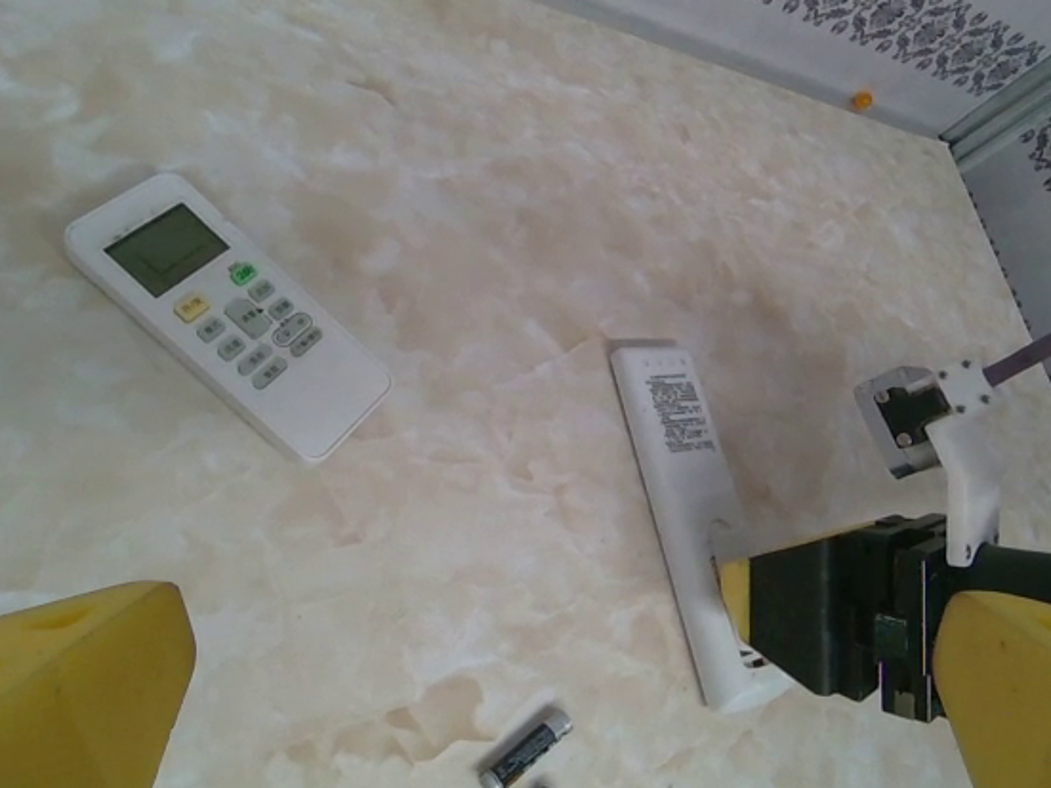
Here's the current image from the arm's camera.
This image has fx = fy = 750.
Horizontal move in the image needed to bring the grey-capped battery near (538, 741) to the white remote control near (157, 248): left.
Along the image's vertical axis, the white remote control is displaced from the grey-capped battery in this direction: up.
